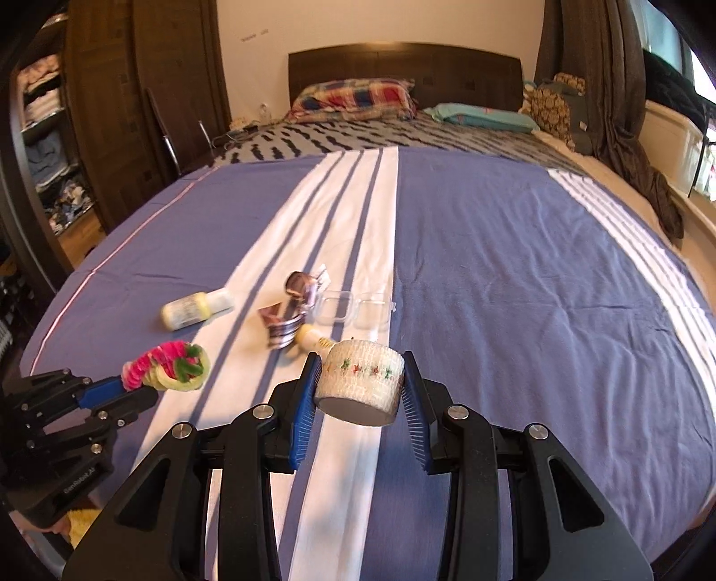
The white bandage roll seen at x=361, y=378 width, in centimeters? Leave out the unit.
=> 3.1
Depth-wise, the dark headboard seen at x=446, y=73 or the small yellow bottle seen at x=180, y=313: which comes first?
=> small yellow bottle
